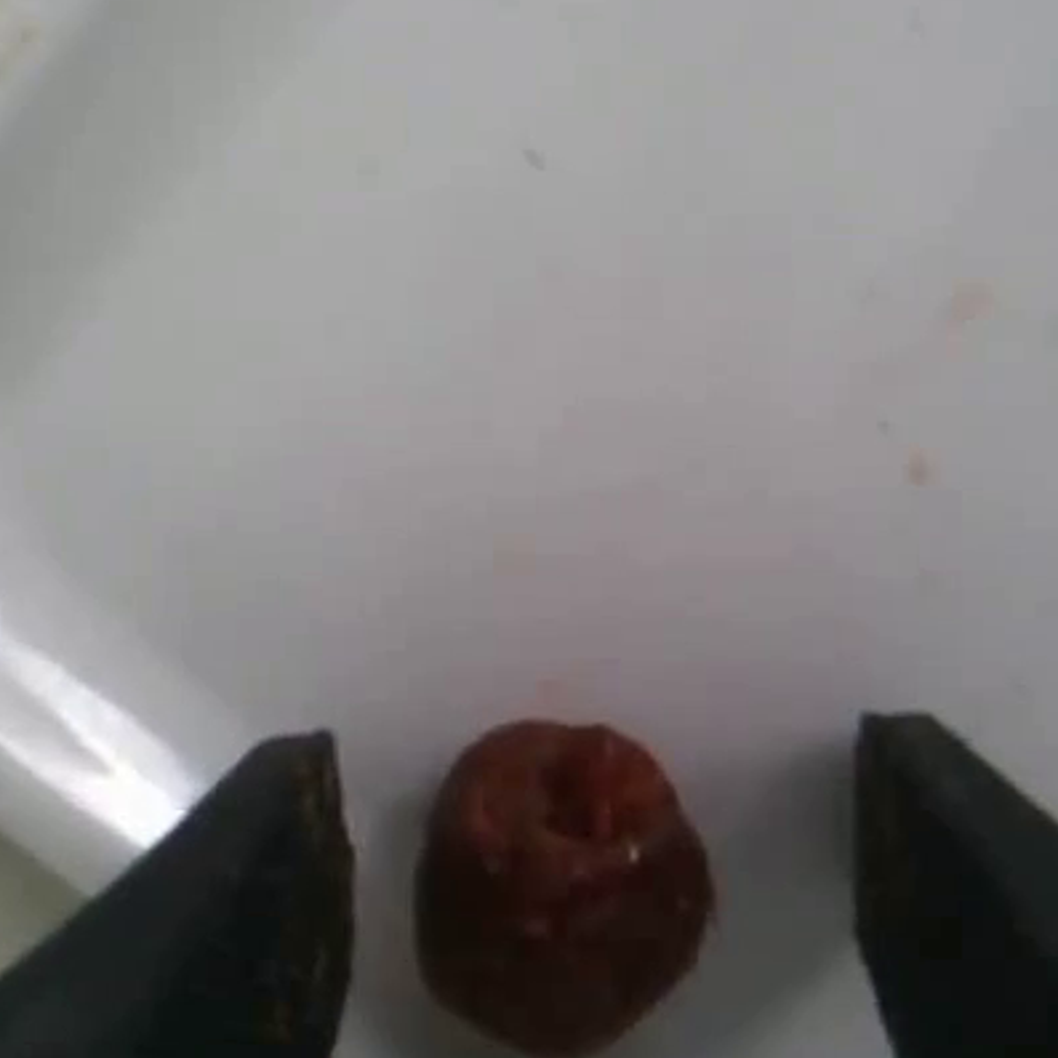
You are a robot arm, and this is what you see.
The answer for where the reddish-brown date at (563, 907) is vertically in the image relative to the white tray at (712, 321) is down.
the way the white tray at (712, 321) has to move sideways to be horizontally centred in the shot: left.
